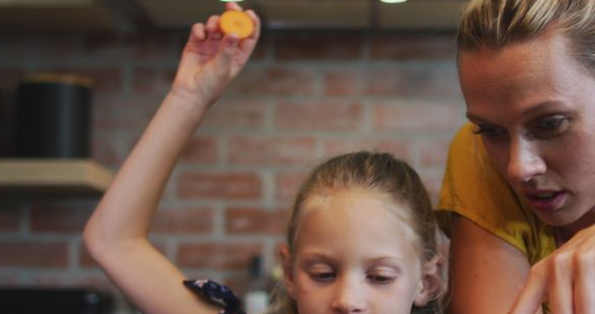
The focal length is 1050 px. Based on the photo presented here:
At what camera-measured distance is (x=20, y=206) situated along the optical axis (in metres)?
2.83

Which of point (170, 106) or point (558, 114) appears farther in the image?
point (170, 106)

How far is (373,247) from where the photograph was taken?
1237 millimetres

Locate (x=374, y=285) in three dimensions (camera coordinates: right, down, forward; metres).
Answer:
(0.09, 0.15, 1.22)

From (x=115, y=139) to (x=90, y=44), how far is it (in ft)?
0.86

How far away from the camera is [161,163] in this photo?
4.58 feet

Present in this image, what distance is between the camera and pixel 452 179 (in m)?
1.35

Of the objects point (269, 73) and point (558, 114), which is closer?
point (558, 114)

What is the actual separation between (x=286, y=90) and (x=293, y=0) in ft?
1.13

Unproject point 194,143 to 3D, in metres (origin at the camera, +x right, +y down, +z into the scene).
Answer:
(-0.26, -0.03, 2.78)

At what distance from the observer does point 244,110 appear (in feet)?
9.14

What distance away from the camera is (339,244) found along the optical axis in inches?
48.8

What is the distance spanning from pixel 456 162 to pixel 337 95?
142 centimetres

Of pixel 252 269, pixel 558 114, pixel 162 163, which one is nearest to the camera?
pixel 558 114

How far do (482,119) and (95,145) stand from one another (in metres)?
1.84

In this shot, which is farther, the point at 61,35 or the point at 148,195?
the point at 61,35

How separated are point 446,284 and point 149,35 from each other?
1.48 m

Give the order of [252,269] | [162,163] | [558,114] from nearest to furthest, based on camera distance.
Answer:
[558,114] < [162,163] < [252,269]

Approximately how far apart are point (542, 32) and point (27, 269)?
6.52ft

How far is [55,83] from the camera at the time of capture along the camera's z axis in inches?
104

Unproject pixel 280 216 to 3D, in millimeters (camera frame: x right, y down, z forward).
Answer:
(-43, 154, 2748)

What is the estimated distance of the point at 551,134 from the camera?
1.11 metres

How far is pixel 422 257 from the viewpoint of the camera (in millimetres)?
1320
